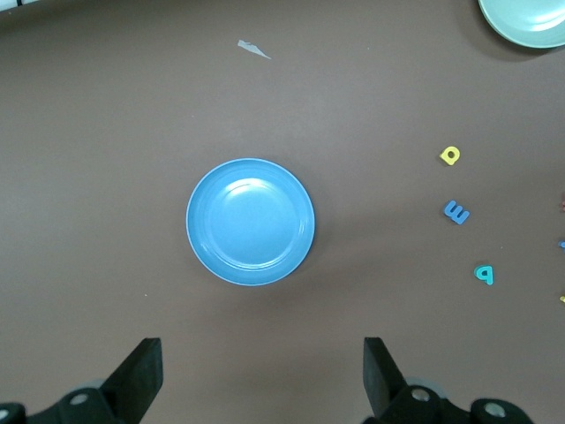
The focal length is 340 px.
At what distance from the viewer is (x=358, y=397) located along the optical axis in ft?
1.906

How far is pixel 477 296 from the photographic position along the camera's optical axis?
552 mm

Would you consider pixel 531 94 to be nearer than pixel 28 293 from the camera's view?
Yes

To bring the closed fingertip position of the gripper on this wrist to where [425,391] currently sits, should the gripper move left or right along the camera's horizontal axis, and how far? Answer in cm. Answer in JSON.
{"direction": "right", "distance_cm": 5.3}

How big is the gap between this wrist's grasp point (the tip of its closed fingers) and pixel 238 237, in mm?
386

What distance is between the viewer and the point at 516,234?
53.8cm

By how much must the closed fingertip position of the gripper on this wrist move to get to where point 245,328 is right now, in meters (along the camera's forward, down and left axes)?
(0.408, 0.126, 0.056)

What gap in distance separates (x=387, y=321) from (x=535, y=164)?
33.5 cm

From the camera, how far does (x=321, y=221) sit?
0.545m

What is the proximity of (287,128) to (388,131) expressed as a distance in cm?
15.6

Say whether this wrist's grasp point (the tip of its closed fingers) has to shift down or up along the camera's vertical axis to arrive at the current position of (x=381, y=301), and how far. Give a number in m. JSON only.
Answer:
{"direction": "down", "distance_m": 0.078}

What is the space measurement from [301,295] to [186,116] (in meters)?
0.339

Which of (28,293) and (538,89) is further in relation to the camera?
(28,293)

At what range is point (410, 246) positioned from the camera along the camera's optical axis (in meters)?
0.546

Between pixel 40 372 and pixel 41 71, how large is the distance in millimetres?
505

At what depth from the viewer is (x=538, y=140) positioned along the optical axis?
518mm

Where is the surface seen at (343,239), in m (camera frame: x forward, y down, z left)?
(0.548, 0.038, -0.094)

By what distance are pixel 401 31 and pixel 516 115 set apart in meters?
0.217

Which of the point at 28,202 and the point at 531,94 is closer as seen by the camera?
the point at 531,94

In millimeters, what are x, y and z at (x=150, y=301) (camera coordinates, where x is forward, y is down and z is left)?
(571, 144, 226)

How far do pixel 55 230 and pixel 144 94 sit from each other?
26.9 cm

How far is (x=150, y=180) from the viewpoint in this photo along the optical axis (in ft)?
1.789

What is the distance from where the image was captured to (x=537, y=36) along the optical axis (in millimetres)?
490

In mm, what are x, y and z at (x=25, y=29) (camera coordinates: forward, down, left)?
(522, -286, 399)

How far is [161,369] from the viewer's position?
15.5cm
